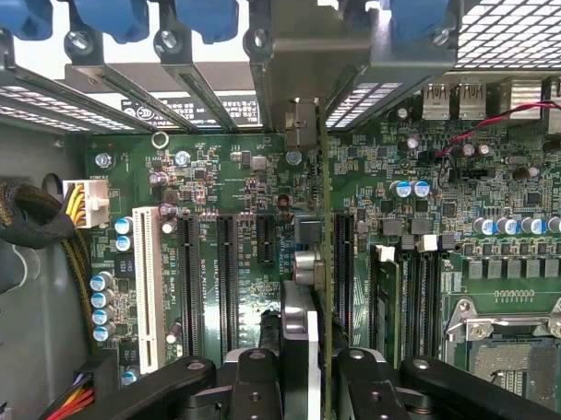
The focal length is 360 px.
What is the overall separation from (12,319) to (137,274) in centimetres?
5.3

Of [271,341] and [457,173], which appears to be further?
[457,173]

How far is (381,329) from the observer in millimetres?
183

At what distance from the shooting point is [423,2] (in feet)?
0.229

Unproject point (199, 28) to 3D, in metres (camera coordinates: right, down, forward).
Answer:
(-0.016, -0.037, 0.074)

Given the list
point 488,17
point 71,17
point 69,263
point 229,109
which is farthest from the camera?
point 69,263

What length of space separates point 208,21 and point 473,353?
209mm

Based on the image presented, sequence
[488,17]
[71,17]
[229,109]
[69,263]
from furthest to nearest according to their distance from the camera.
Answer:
[69,263] → [229,109] → [488,17] → [71,17]

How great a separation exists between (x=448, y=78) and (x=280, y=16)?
0.368ft

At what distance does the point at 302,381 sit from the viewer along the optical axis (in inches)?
4.34

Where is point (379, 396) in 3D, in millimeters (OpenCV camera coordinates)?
(23, 43, 82)

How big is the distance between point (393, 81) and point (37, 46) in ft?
0.280

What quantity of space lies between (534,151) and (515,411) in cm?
16.0

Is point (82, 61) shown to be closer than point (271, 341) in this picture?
Yes

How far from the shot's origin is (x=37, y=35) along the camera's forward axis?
0.077m

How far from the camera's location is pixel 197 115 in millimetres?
149

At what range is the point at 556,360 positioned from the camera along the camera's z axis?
0.199 m

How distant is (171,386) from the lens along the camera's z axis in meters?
0.087

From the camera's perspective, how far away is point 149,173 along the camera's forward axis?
190mm

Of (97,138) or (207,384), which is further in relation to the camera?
(97,138)

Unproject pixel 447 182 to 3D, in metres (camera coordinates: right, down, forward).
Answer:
(0.088, -0.014, 0.193)

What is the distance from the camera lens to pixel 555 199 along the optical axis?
0.194 metres

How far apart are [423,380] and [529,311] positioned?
0.147 meters
